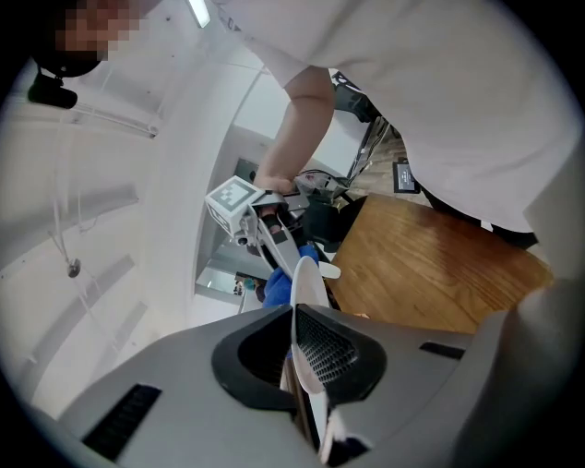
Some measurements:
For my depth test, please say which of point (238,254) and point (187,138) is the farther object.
point (238,254)
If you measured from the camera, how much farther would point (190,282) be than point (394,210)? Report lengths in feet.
6.6
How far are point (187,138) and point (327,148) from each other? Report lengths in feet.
7.5
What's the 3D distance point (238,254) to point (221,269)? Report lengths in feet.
2.7
